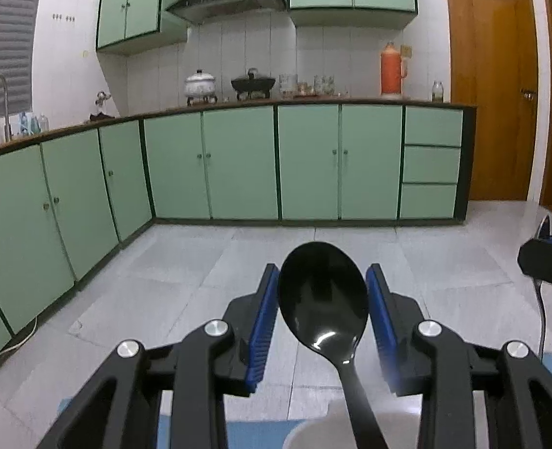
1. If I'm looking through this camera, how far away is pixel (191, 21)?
Somewhere near 1.87m.
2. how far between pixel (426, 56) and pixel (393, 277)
They're about 1.67m apart.
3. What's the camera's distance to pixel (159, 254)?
Looks like 1.66m.
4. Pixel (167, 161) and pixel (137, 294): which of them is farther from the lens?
Farther: pixel (167, 161)
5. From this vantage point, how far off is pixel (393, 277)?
It's about 1.28m away.
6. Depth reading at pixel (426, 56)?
1.77m.
